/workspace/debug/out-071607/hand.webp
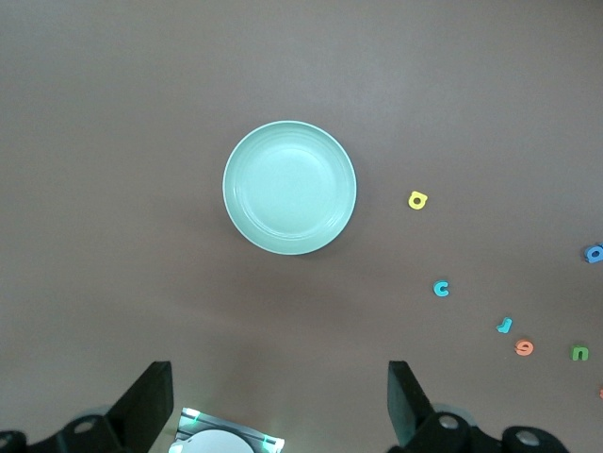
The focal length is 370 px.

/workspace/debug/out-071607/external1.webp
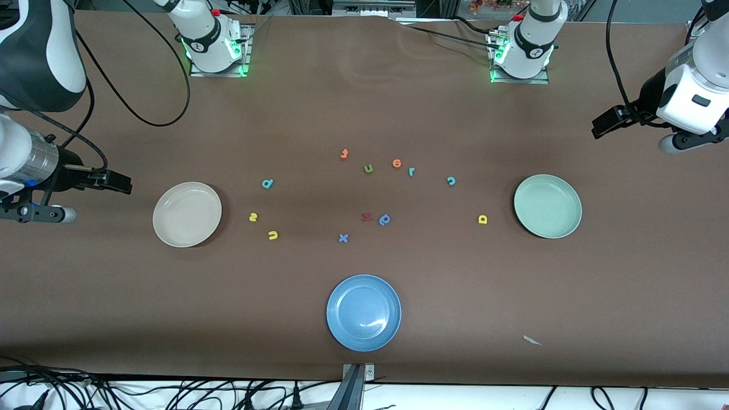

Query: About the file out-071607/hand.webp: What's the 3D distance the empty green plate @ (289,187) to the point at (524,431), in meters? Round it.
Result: Going straight from the empty green plate @ (289,187) to the point at (524,431) covers 0.48m.
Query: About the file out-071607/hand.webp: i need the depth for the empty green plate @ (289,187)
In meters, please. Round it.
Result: The scene depth at the empty green plate @ (289,187) is 0.56m.
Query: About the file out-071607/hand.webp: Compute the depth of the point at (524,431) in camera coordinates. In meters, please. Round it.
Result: The point at (524,431) appears at a camera distance of 0.10m.
